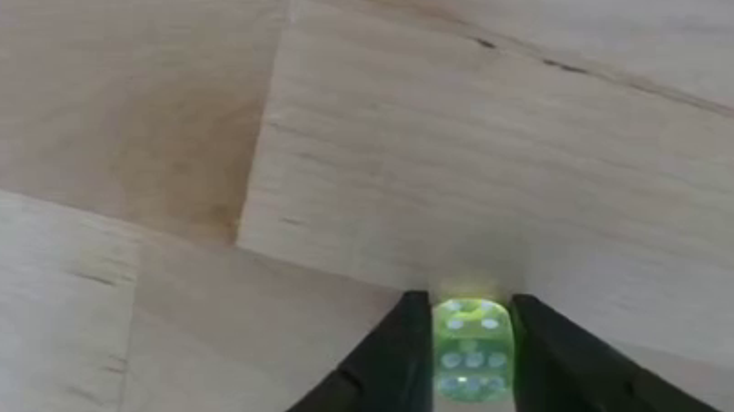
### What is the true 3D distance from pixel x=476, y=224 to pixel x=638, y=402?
roughly 4.6 cm

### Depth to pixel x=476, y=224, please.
Roughly 10.4 cm from the viewpoint.

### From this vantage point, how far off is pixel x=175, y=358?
Looks like 11.3 cm.

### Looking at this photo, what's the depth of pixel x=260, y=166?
That's 10.0 cm.

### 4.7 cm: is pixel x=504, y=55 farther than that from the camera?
Yes

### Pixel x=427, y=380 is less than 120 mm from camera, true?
Yes

